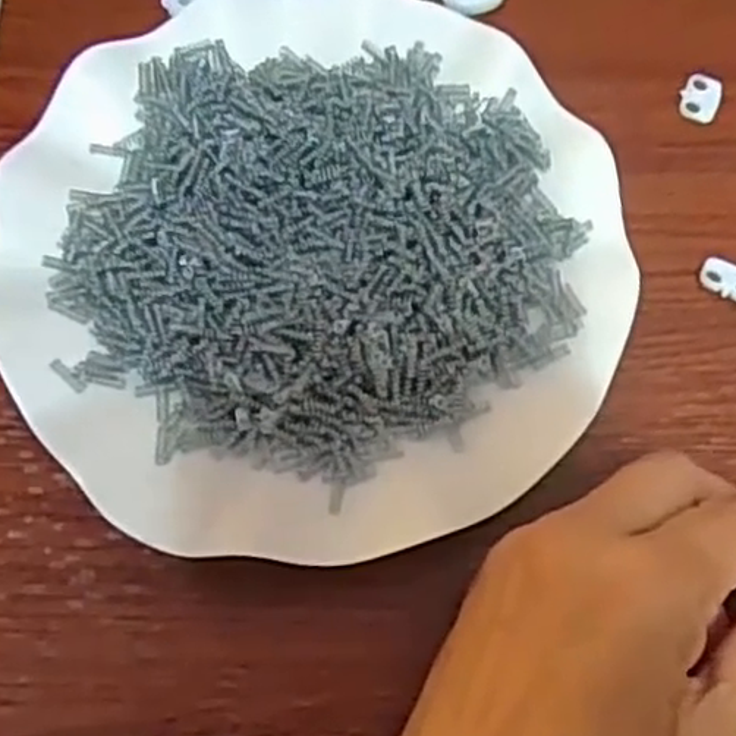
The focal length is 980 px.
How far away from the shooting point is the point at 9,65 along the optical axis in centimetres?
33.9

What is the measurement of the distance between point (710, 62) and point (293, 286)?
17.7 centimetres

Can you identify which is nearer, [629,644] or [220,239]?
[629,644]

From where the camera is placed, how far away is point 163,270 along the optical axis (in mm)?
290

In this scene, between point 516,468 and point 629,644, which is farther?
point 516,468

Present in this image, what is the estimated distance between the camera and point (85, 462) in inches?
10.38

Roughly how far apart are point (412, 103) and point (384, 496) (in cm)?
12.9

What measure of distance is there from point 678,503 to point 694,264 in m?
0.105

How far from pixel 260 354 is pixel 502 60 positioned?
127mm

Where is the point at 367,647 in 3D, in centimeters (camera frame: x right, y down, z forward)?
(0.0, 7.6, 26.9)

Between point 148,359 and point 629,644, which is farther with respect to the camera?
point 148,359

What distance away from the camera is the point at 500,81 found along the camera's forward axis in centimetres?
31.7

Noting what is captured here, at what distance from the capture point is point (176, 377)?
0.922 ft

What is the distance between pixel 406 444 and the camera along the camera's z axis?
0.910ft

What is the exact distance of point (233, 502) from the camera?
0.868ft

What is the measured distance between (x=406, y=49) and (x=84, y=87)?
104 mm

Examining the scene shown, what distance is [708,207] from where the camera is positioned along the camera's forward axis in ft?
1.075

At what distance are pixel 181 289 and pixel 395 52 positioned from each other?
108mm

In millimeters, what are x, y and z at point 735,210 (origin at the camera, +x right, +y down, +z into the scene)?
(123, -53, 328)

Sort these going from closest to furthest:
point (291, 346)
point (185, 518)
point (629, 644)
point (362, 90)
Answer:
point (629, 644), point (185, 518), point (291, 346), point (362, 90)

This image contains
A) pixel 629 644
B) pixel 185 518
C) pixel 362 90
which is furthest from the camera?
pixel 362 90

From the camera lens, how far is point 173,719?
0.866 ft

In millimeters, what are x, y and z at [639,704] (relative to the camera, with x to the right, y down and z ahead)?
(59, 73, 213)
